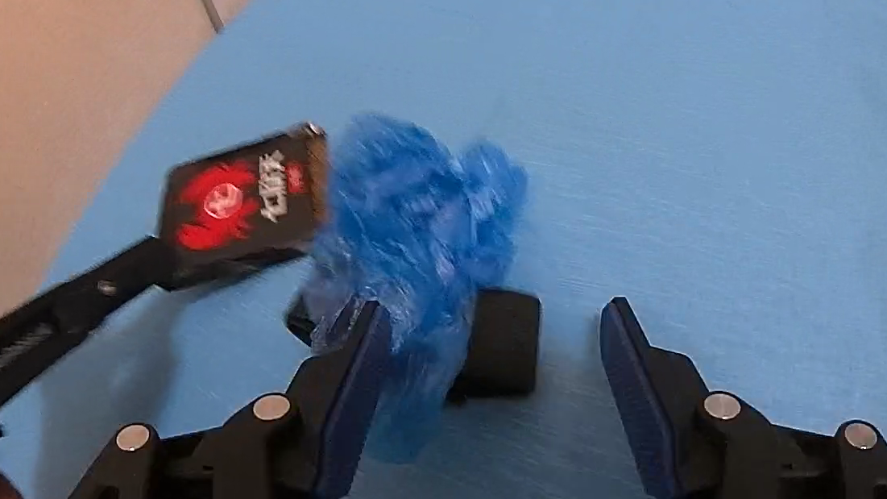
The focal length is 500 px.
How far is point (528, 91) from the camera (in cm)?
18.9
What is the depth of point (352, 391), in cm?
8.5
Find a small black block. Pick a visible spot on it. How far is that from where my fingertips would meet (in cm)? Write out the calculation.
Where the fingertips would meet: at (497, 329), depth ≈ 12.9 cm
Small black block: at (506, 340), depth ≈ 12.0 cm
Forward = object depth − fingertip depth = 12.0 − 12.9 = -0.9 cm
Right of the fingertips ≈ 0.2 cm
Down from the fingertips ≈ 0.0 cm
Straight-line distance = √(forward² + right² + down²) = √((-0.9)² + 0.2² + 0.0²) = 0.9 cm
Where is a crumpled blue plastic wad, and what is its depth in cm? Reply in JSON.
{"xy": [412, 212], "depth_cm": 12.5}
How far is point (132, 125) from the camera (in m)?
0.28
